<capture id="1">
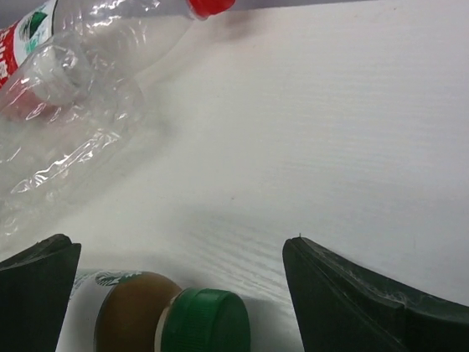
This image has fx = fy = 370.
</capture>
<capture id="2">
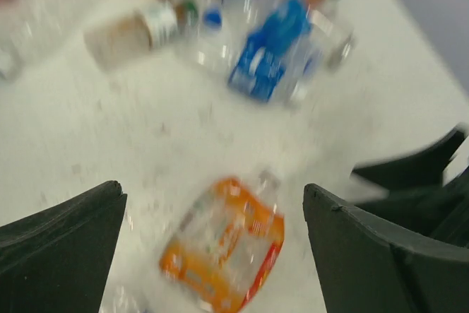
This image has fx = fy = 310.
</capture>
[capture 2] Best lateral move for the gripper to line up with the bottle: left.
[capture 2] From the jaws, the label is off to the left as seen in the photo.
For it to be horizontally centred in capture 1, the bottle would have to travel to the right.
